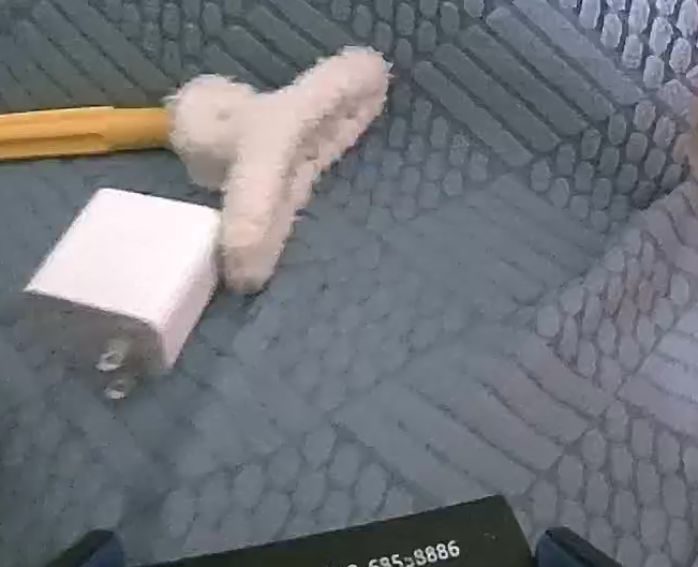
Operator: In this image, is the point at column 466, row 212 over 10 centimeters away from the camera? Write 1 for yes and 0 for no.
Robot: 1
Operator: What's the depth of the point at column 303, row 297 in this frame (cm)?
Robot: around 27 centimeters
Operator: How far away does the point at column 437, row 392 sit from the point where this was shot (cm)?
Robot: around 24 centimeters
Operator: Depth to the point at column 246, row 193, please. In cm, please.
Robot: around 26 centimeters
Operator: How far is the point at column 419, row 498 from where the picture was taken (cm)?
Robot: around 21 centimeters
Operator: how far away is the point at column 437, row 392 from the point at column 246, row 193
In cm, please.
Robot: around 9 centimeters
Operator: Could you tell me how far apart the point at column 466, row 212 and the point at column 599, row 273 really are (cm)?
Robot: around 6 centimeters
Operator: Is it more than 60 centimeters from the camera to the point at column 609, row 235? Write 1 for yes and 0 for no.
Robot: 0
